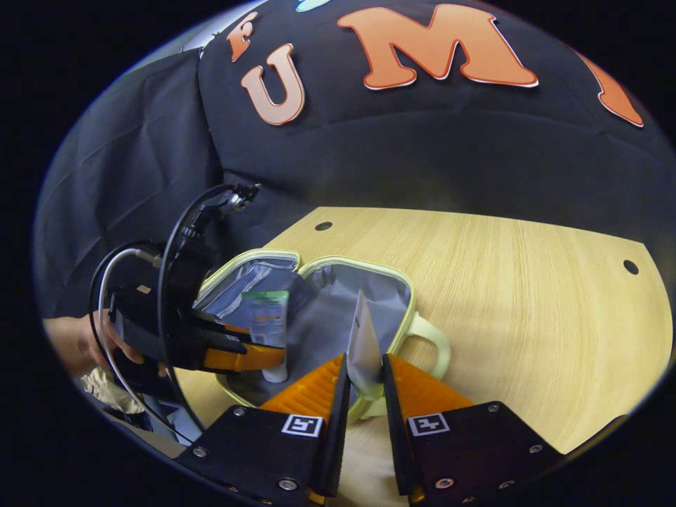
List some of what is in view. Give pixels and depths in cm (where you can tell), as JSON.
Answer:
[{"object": "suitcase", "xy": [427, 330], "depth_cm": 24.5}, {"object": "white tube", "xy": [364, 344]}]

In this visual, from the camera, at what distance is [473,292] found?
0.317 m

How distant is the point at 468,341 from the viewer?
0.826 ft

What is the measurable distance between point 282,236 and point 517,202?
2.112 ft

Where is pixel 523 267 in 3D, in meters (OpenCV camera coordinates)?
(0.341, 0.028, 0.313)

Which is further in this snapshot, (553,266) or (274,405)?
(553,266)

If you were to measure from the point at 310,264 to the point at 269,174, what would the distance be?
20.05 inches

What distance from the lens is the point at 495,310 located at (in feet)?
0.896

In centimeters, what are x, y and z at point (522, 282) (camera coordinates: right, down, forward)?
(31.5, 5.6, 29.0)

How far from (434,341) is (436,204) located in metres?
0.400

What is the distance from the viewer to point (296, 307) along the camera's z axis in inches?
14.03

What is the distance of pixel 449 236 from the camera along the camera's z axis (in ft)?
1.488

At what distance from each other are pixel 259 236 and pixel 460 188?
0.744 metres

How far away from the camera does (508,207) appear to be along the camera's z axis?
1.309ft

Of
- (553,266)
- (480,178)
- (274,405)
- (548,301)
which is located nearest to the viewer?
(274,405)

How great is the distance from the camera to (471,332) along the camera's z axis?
26.1 centimetres

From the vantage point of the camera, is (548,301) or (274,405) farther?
(548,301)

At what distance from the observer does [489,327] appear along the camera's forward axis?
0.255 m
